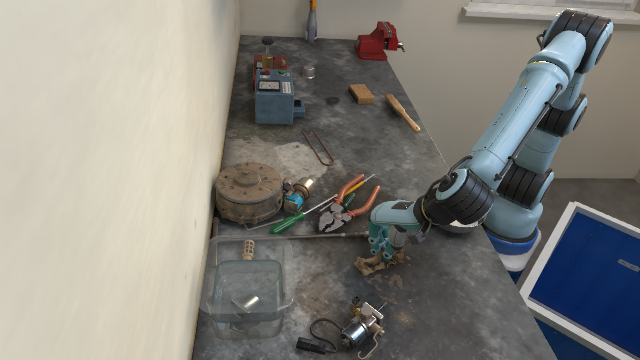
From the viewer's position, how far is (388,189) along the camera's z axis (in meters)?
1.148

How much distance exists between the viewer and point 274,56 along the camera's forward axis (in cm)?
171.3

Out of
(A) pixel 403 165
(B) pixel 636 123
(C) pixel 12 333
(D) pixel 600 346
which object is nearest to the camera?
(C) pixel 12 333

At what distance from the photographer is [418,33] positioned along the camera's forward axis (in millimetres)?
2097

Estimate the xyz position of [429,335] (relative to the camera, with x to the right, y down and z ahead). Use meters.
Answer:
(0.206, 0.292, 0.801)

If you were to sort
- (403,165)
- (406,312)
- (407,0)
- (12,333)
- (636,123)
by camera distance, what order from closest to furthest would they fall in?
(12,333), (406,312), (403,165), (407,0), (636,123)

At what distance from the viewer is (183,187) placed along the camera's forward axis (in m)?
0.662

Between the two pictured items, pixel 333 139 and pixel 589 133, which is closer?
pixel 333 139

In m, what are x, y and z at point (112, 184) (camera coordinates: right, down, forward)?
(-0.175, 0.004, 0.359)

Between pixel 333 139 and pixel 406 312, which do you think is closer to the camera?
pixel 406 312

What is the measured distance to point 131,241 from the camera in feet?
1.344

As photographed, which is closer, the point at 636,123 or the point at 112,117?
the point at 112,117

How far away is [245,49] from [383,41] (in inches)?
23.96

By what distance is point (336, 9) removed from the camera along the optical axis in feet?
6.527

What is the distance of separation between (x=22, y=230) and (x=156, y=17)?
35.0 centimetres

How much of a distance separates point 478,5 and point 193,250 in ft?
6.296

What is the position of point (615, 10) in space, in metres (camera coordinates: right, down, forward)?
(1.529, -0.877, 2.203)

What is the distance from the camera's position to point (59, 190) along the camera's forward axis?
0.879 ft

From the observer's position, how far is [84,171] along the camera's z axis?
0.304 metres

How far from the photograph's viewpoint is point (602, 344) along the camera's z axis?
3.317 feet

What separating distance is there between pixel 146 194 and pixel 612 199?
2.952m

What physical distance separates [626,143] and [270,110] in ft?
8.025

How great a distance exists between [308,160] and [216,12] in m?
0.459
